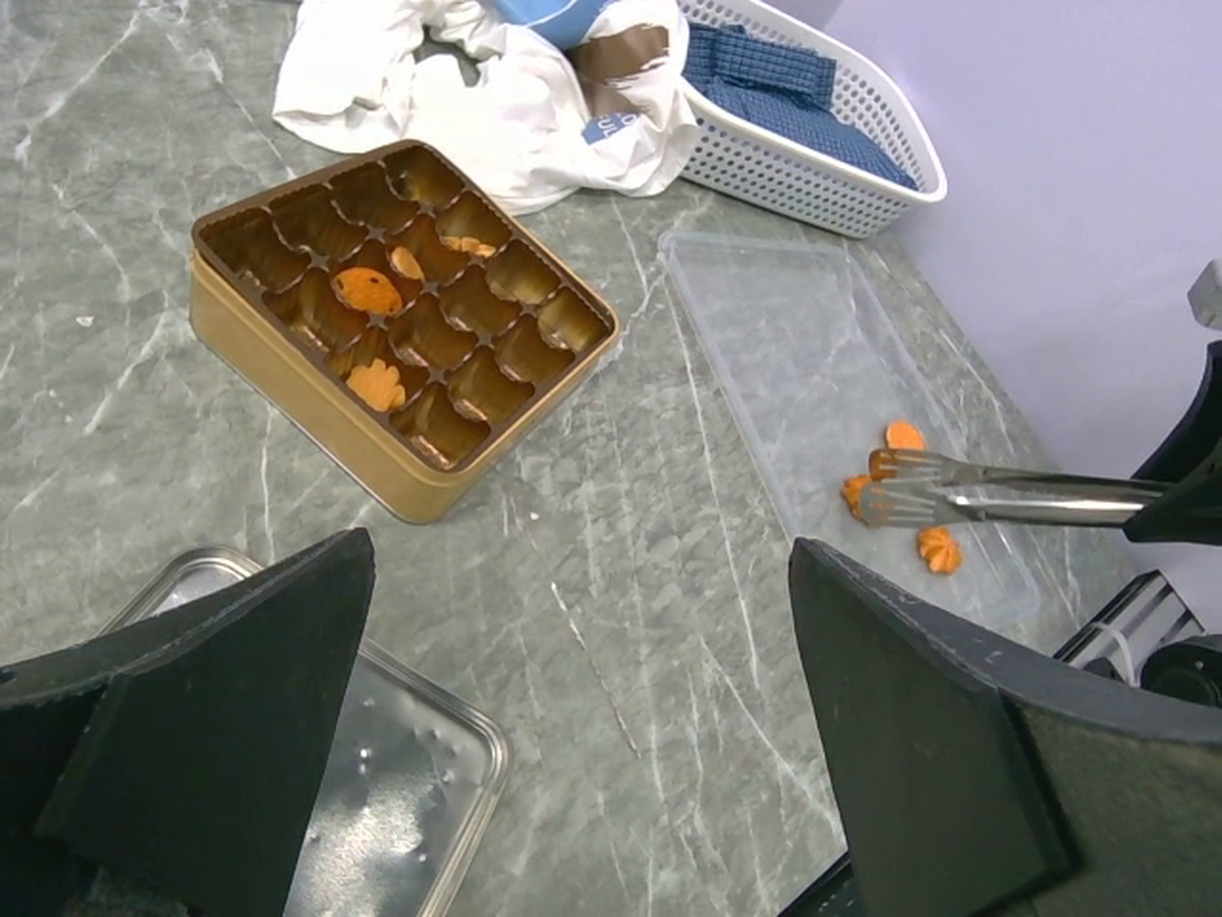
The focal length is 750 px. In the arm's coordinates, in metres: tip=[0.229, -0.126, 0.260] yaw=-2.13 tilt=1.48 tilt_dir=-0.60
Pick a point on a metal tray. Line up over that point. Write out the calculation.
Metal tray: pixel (417, 765)
Spot straight below the gripper: (350, 777)
Error right in the image ≈ 0.030 m
Error up in the image ≈ 0.009 m
Image right, in the arm's axes = (cos(yaw), sin(yaw)) = (cos(-2.13), sin(-2.13)) = (-0.531, -0.848)
Image up, in the arm's axes = (-sin(yaw), cos(yaw)) = (0.848, -0.531)
Move = error right * image right + error up * image up = 0.030 * (-0.531, -0.848) + 0.009 * (0.848, -0.531) = (-0.008, -0.030) m
Goal = tip + move = (0.229, -0.126) + (-0.008, -0.030) = (0.221, -0.156) m
Distance to move = sqrt((-0.008)^2 + (-0.030)^2) = 0.031 m
Already lined up (within 0.02 m)? 0.031 >= 0.02, so no
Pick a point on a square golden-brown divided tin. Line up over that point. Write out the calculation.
Square golden-brown divided tin: pixel (485, 339)
Spot straight below the gripper: (350, 777)
Error right in the image ≈ 0.019 m
Error up in the image ≈ 0.226 m
Image right, in the arm's axes = (cos(yaw), sin(yaw)) = (cos(-2.13), sin(-2.13)) = (-0.531, -0.848)
Image up, in the arm's axes = (-sin(yaw), cos(yaw)) = (0.848, -0.531)
Move = error right * image right + error up * image up = 0.019 * (-0.531, -0.848) + 0.226 * (0.848, -0.531) = (0.182, -0.136) m
Goal = tip + move = (0.229, -0.126) + (0.182, -0.136) = (0.411, -0.262) m
Distance to move = sqrt(0.182^2 + (-0.136)^2) = 0.227 m
Already lined up (within 0.02 m)? 0.227 >= 0.02, so no
